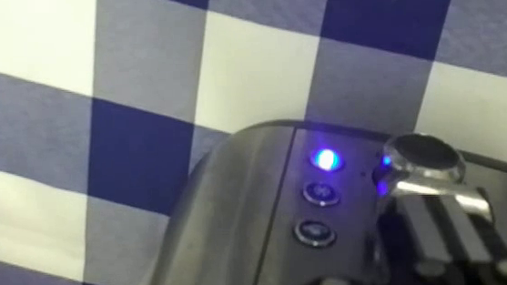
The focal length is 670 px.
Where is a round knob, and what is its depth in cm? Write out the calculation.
Position in the image: (419, 155)
Endpoints: (383, 153), (463, 160)
Size in pixels = √((463 − 383)² + (160 − 153)²) = 80 px
Real size ≈ 2.3 cm
Depth = focal length × real size ÷ size in pixels = 670 × 2.3 ÷ 80 = 19.3 cm
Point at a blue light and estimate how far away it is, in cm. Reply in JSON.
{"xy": [326, 159], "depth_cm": 20.7}
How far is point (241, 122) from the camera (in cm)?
25.2
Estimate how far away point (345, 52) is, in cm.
23.5
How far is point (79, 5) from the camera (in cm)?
24.1
